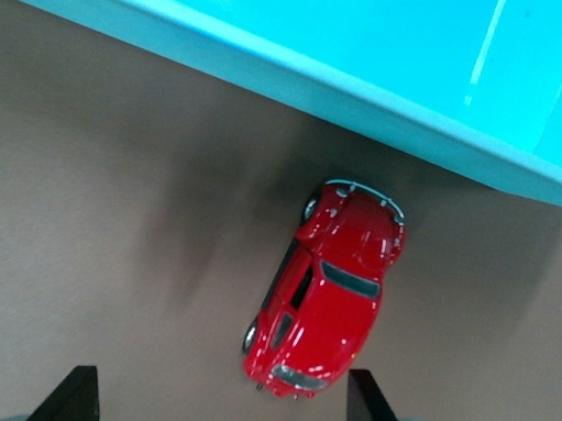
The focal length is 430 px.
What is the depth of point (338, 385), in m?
0.228
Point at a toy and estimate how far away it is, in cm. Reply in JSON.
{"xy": [307, 335], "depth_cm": 18.4}
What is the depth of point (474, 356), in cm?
23.6
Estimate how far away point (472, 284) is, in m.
0.229
